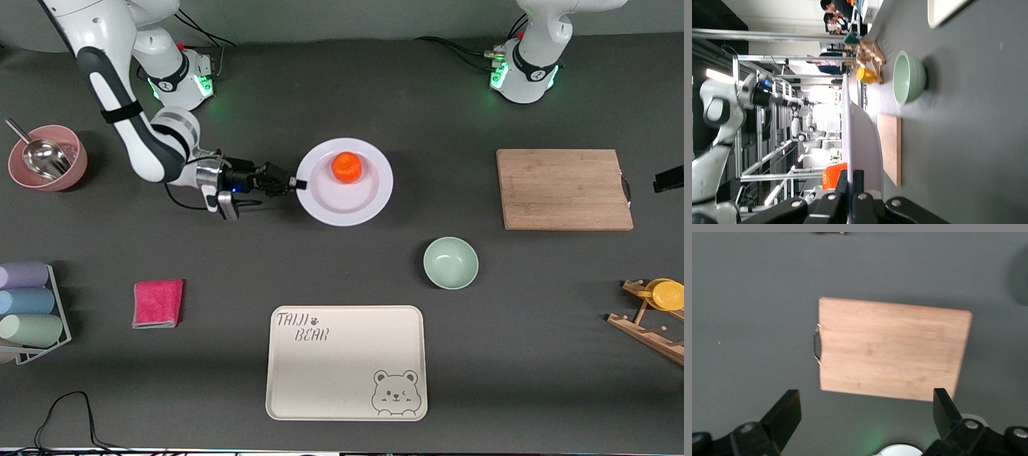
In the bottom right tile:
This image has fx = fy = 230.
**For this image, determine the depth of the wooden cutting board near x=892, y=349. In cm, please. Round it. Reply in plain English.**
The camera is separated from the wooden cutting board near x=892, y=349 by 52 centimeters.

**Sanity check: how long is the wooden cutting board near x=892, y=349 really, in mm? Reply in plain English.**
In real life, the wooden cutting board near x=892, y=349 is about 350 millimeters long.

